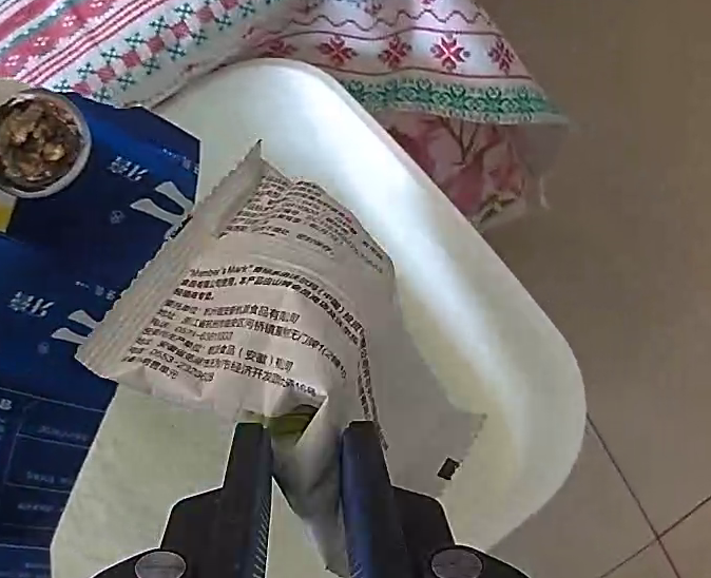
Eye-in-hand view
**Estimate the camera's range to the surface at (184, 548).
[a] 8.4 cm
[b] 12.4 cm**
[a] 8.4 cm

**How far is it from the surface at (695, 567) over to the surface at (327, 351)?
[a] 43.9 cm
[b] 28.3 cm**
[a] 43.9 cm

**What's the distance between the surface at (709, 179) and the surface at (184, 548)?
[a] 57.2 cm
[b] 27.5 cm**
[a] 57.2 cm

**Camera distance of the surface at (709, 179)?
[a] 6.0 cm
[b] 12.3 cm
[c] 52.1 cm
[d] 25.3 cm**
[c] 52.1 cm

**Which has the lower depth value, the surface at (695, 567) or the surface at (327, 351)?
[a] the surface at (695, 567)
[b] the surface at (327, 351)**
[b] the surface at (327, 351)

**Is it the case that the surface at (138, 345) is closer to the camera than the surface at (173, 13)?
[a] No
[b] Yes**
[b] Yes

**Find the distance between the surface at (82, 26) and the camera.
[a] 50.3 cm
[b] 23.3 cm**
[b] 23.3 cm

